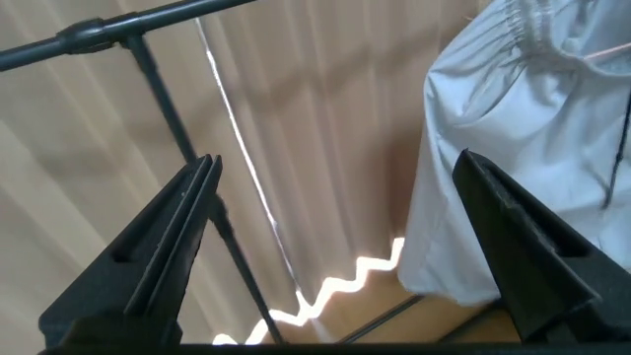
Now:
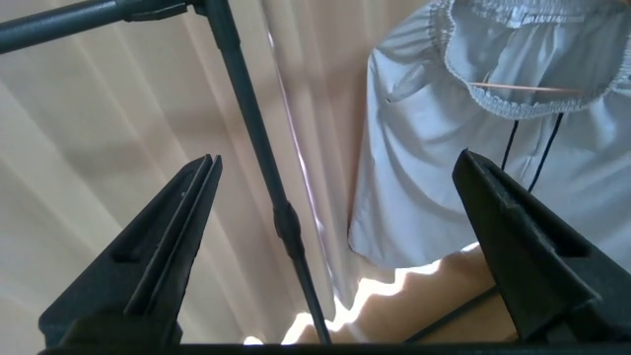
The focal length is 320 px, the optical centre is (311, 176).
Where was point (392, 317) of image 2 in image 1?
[353, 311]
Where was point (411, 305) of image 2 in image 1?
[371, 300]
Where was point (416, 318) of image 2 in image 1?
[374, 311]
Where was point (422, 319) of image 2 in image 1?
[380, 313]
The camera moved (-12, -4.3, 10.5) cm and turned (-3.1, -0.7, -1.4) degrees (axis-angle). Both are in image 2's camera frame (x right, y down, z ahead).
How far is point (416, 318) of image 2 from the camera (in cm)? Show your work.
In image 1: (374, 311)
Lens distortion: small
With the camera's turn undone = (374, 311) rotated by (3.1, 0.7, 1.4) degrees = (374, 293)
Disparity in x = 374 - 416 = -42 px
Pixels from centre = 374 - 311 = 63 px
Depth = (focal length · move right - pixels from centre · move ahead) / disparity = (320 · (-12) - 63 · 10.5) / (-42) = (-3840 - 661.5) / (-42) = -4501.5 / (-42) = 107.2 cm
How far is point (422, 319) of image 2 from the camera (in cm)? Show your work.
In image 1: (380, 313)
Lens distortion: small
With the camera's turn undone = (380, 313) rotated by (3.1, 0.7, 1.4) degrees = (379, 295)
Disparity in x = 379 - 422 = -43 px
Pixels from centre = 379 - 311 = 68 px
Depth = (focal length · move right - pixels from centre · move ahead) / disparity = (320 · (-12) - 68 · 10.5) / (-43) = (-3840 - 714) / (-43) = -4554 / (-43) = 105.9 cm
